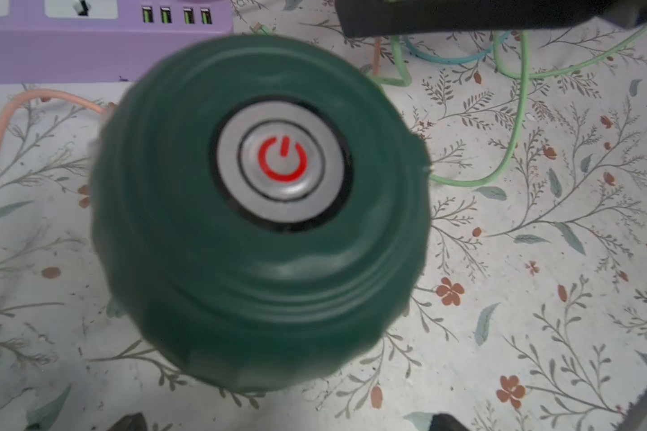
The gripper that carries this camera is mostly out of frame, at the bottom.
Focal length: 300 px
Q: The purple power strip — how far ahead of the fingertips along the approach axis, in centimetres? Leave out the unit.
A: 11.5
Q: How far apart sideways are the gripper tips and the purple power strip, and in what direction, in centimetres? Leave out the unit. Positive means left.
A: 13.3
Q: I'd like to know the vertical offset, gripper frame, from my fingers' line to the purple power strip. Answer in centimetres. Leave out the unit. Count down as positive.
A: -11.0
